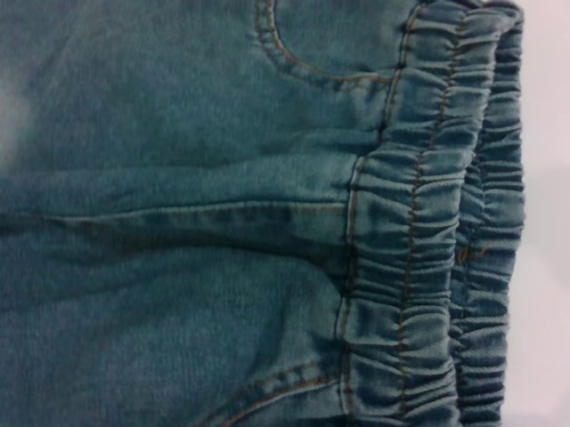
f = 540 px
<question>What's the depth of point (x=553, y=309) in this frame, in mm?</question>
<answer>223 millimeters</answer>
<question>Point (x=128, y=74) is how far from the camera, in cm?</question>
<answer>30.2 centimeters</answer>
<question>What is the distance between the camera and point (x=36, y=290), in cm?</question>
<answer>26.2 centimeters</answer>
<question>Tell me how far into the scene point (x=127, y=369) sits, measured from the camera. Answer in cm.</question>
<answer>24.0 centimeters</answer>
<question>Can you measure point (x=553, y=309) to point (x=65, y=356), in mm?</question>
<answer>214 millimeters</answer>
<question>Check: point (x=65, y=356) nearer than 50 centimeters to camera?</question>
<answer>yes</answer>
